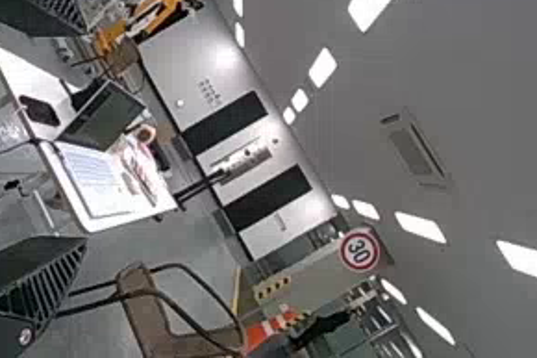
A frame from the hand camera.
> The round sign at 360,251: how wide?
0.47m
> The round sign at 360,251 is how far from the camera?
4.56m
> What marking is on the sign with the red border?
the number 30
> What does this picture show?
A tilted view of an indoor workspace with a laptop and papers on a white table, a brown chair, a large grey cabinet-like unit and ceiling lights.
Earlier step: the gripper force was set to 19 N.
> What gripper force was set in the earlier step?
19 N
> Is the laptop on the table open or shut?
open
